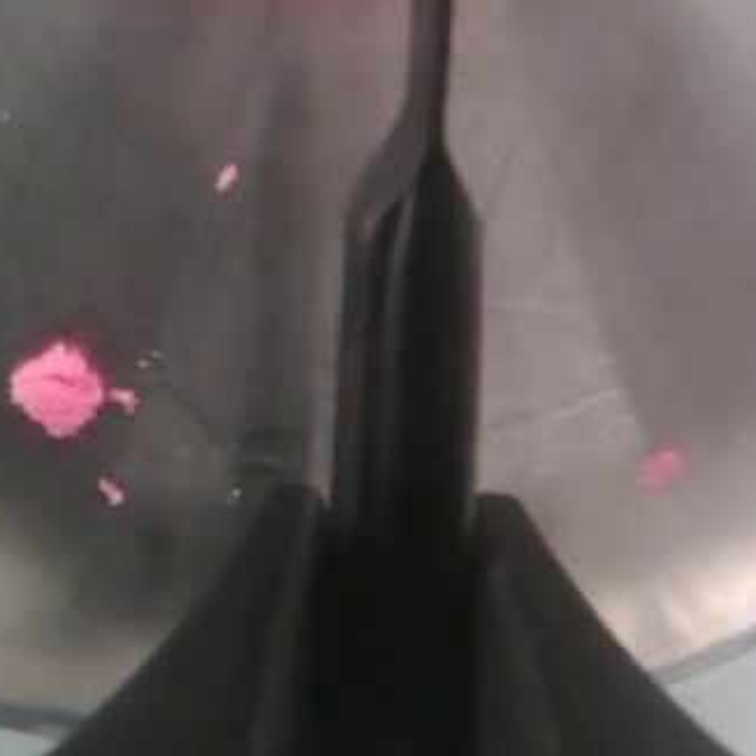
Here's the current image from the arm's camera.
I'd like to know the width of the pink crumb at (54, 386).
1.1 centimetres.
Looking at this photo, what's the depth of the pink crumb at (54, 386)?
13.5 centimetres.
